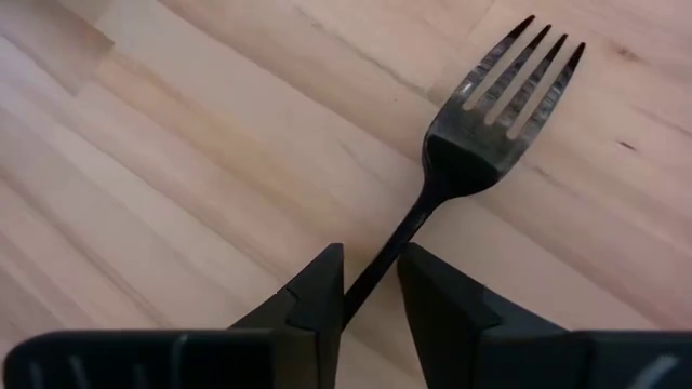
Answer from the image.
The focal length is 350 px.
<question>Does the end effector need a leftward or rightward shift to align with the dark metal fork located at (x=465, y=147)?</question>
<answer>Right.</answer>
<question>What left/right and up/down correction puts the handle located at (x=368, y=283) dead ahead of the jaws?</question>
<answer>Left by 0.3 cm and down by 0.5 cm.</answer>
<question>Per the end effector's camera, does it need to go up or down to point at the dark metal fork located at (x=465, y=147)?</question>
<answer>Up.</answer>
